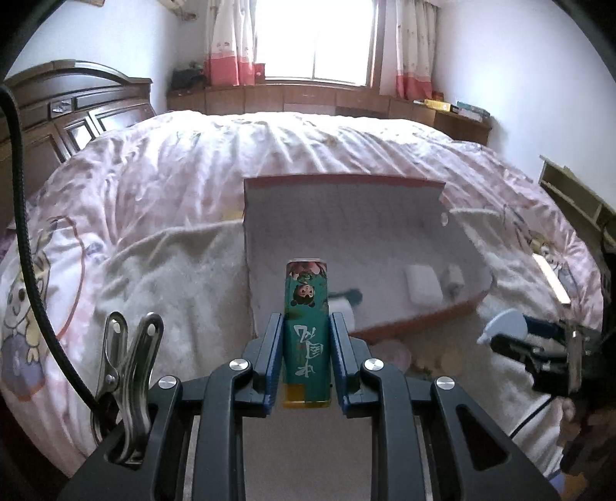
Identify whichever of the light blue teardrop-shaped plastic dispenser at 506,326 and the open cardboard box at 347,216 lies farther from the camera.
open cardboard box

I'd like the distance from the camera to the green lighter at 306,297. Answer in centimetres.
11.9

Checking: how far is point 450,215 from my camera right now, in centimetres?
30.0

Depth to point 187,98, please. Answer in centimetres.
166.8

